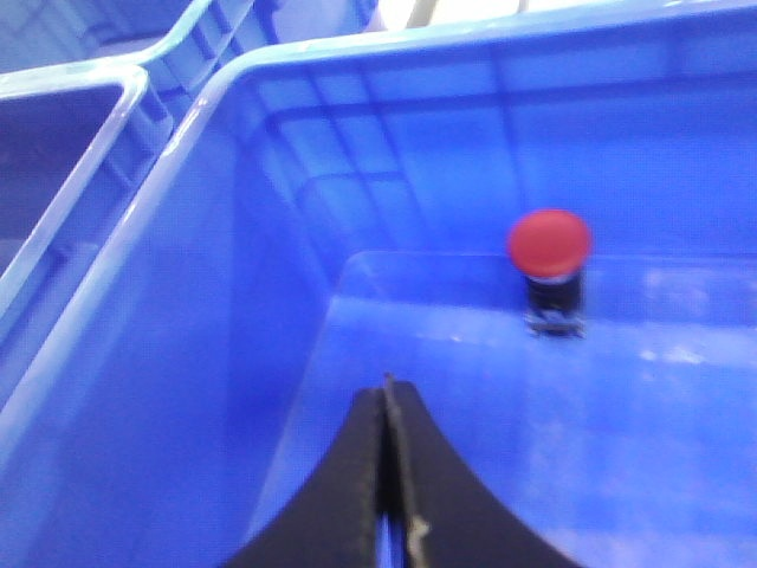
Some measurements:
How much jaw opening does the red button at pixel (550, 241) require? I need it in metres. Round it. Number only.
0.04
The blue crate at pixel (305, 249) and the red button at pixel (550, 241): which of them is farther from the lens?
blue crate
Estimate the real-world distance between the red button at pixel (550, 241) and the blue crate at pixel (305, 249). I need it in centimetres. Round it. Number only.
16
